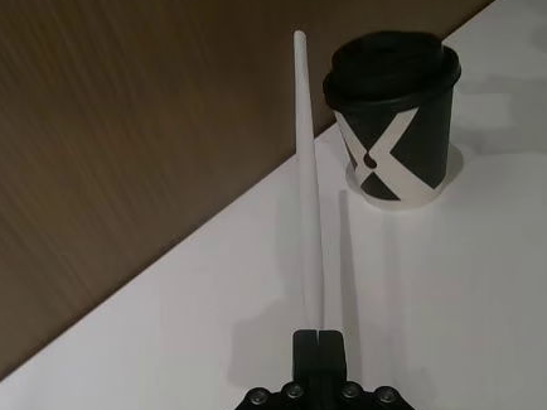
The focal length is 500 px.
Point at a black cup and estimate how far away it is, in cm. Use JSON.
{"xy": [388, 86], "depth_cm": 30.2}
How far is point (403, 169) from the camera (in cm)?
33.8
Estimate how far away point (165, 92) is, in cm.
36.1
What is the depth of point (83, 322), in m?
0.36
